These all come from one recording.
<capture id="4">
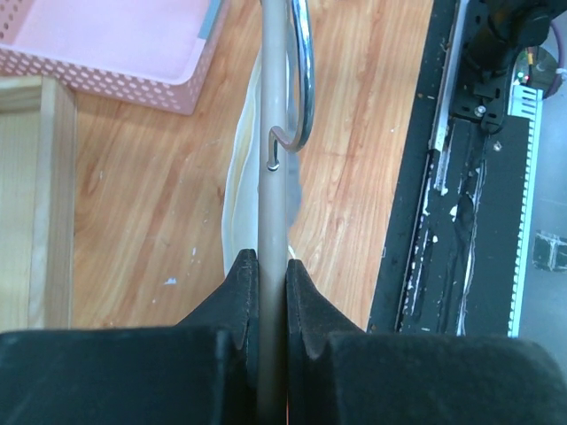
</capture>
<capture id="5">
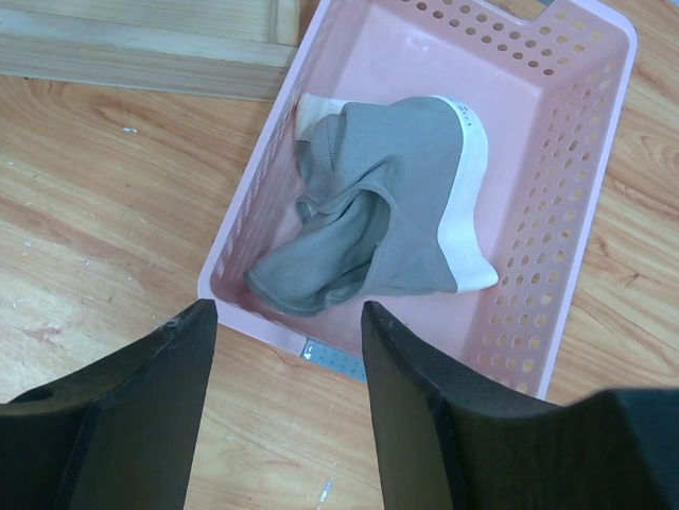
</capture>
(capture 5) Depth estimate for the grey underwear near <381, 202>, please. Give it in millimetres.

286 mm

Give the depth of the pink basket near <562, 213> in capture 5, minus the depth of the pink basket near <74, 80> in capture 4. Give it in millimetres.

-136 mm

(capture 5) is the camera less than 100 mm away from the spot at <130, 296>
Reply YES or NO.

NO

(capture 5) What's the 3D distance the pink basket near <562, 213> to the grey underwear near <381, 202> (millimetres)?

128 mm

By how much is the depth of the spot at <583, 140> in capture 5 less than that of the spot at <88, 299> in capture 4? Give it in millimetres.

92 mm

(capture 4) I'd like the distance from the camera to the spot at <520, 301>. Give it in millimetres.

431 mm

